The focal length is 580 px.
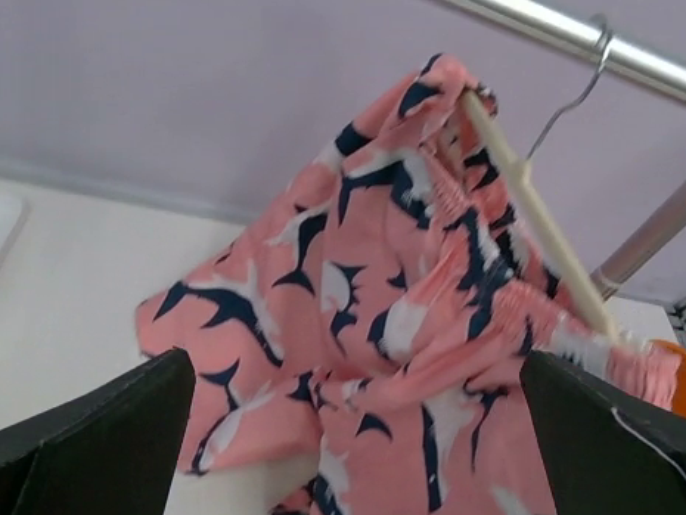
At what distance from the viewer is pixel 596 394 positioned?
10.7 cm

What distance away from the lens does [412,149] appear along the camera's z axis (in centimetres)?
42.3

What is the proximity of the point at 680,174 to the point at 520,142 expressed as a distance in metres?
0.24

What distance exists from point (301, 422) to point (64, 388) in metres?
0.24

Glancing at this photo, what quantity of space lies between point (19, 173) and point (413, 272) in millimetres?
550

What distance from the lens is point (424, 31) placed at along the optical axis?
1.960ft

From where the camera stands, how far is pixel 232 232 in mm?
761

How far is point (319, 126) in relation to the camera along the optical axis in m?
0.69

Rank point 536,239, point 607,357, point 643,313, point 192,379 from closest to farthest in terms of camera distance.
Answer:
1. point 192,379
2. point 607,357
3. point 536,239
4. point 643,313

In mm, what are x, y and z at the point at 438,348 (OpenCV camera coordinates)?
(56, 54, 333)

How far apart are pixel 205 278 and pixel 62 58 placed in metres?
0.27

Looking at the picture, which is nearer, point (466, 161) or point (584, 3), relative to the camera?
point (466, 161)

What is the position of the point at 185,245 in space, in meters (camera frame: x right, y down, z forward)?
(-0.195, -0.014, 0.724)

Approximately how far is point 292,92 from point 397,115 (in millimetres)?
256

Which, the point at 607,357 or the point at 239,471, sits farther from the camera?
the point at 239,471

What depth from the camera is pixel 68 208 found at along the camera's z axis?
2.307 ft

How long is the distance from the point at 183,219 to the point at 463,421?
20.59 inches

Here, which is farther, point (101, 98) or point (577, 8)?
point (101, 98)

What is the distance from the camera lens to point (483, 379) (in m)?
0.30

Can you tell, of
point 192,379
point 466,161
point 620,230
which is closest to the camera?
point 192,379

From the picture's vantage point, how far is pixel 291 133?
0.69 metres

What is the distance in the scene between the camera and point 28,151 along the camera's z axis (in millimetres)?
706

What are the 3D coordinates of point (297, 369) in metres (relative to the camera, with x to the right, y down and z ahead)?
(-0.045, 0.112, 0.572)
